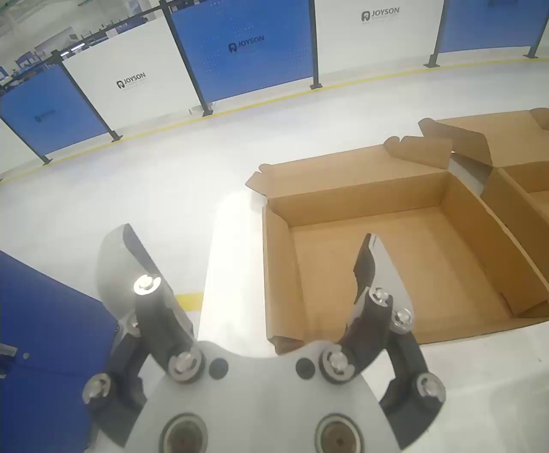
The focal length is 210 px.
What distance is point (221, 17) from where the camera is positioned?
205.3 cm

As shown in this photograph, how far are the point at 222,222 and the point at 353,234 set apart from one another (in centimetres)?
26.7

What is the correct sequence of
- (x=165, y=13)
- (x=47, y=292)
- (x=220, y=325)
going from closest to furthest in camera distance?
(x=220, y=325) < (x=47, y=292) < (x=165, y=13)

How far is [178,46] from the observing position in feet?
7.413

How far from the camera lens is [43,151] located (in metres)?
3.259

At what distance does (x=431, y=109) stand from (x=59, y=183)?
14.673 ft

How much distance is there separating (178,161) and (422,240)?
2.382 meters

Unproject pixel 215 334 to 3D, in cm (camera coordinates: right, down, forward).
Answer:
(-7.7, 16.3, 30.5)

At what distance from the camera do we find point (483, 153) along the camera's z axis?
32.4 cm

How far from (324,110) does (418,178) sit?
2261mm

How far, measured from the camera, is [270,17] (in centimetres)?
208.2

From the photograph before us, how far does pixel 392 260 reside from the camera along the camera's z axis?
321 mm

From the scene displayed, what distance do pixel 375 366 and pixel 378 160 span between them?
0.429 meters

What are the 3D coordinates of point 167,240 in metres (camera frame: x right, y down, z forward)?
(-0.736, 0.110, 1.515)

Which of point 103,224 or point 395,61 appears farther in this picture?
point 395,61

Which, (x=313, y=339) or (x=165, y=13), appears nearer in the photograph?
(x=313, y=339)

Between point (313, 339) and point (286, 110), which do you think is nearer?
point (313, 339)

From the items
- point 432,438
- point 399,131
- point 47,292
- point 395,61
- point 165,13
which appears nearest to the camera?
point 432,438

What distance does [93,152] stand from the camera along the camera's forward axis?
3.057 metres

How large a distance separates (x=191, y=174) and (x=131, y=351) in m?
2.121

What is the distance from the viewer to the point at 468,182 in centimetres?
38.4

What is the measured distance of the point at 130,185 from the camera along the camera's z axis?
214.0 centimetres

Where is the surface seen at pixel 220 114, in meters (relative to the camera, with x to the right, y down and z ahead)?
(-0.636, -1.552, 2.817)
